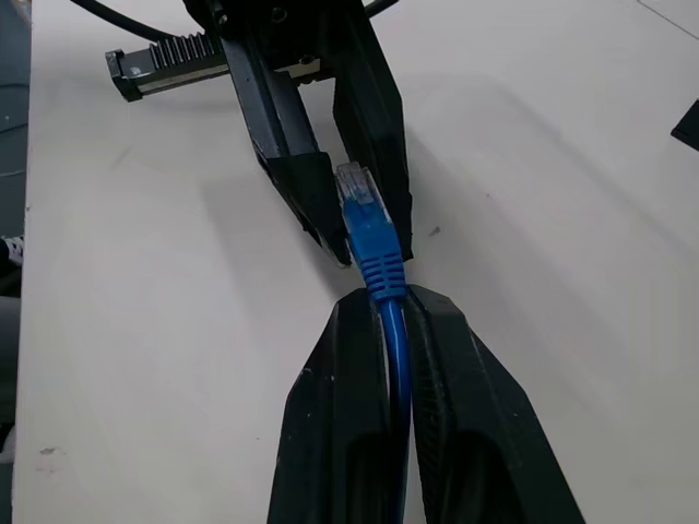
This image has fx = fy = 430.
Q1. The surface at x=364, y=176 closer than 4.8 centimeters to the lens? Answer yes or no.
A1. no

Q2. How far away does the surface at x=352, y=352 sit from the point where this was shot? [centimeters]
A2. 7.1 centimeters

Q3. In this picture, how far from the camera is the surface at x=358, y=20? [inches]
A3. 4.8 inches

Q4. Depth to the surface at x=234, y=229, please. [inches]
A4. 6.9 inches

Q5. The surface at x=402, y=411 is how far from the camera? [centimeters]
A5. 7.3 centimeters

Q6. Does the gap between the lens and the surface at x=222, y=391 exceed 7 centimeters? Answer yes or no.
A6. yes

